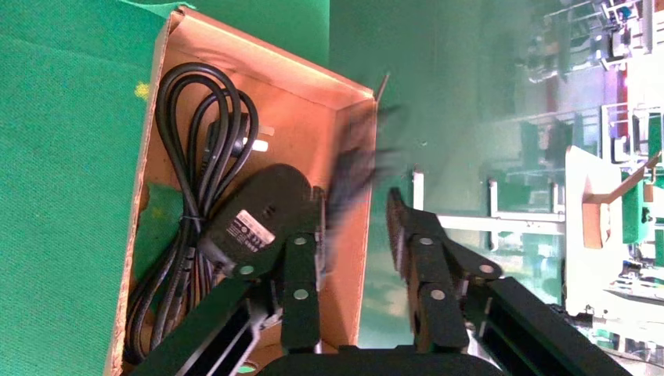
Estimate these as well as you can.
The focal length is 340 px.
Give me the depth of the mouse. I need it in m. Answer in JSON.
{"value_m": 0.250}
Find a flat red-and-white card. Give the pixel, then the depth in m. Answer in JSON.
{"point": null, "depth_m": null}
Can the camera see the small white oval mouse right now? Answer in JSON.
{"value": false}
